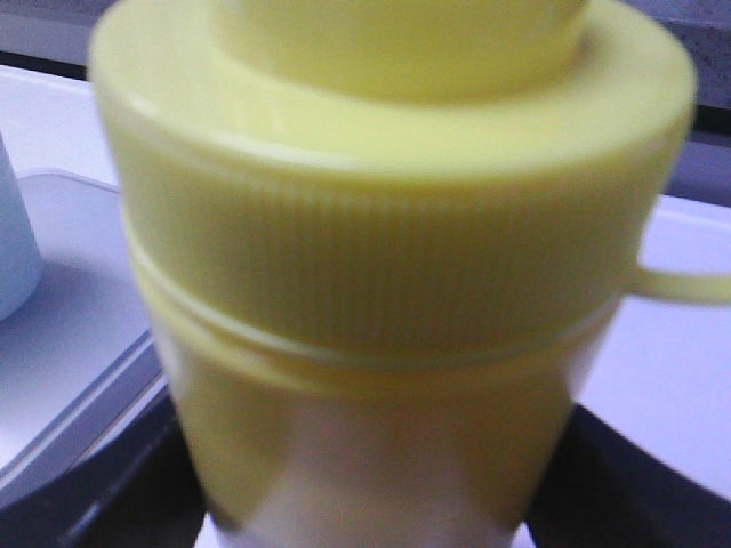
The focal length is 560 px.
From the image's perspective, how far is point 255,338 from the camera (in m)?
0.064

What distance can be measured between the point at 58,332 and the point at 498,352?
0.611 feet

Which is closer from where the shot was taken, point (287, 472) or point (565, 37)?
point (287, 472)

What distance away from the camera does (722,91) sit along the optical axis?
27.4cm

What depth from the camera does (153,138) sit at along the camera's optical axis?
2.66 inches

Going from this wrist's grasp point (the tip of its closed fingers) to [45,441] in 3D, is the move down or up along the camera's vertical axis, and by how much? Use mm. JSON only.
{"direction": "down", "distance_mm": 23}

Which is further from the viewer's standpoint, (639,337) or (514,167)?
(639,337)

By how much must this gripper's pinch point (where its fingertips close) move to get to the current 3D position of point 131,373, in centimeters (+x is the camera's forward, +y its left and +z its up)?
(7.9, 8.2, -0.7)

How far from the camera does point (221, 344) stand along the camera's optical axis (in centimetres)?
6.5

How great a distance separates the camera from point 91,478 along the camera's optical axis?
6.5 centimetres

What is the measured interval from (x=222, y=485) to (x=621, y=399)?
190mm

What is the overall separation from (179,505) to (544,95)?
7.5 cm

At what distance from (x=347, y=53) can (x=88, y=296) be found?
0.186m

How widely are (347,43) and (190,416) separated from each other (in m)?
0.051

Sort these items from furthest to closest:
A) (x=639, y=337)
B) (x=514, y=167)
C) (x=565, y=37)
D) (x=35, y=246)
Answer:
(x=639, y=337), (x=35, y=246), (x=565, y=37), (x=514, y=167)

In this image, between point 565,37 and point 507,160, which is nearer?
point 507,160

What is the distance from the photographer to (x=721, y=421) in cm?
21.0

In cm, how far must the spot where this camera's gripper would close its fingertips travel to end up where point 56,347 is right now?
13.8

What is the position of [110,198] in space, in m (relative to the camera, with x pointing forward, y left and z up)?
(0.274, 0.122, 0.030)

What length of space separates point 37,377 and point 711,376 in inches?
9.86

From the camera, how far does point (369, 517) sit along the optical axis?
0.225 feet

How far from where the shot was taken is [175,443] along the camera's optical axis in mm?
76

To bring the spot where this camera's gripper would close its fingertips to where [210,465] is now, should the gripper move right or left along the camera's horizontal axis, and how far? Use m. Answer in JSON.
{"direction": "left", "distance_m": 0.023}

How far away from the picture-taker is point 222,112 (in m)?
0.068

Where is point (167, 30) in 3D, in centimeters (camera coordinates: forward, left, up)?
(9.4, 3.2, 3.8)

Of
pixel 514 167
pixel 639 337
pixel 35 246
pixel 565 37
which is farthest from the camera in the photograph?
pixel 639 337

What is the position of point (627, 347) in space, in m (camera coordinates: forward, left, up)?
(0.239, -0.112, -0.037)
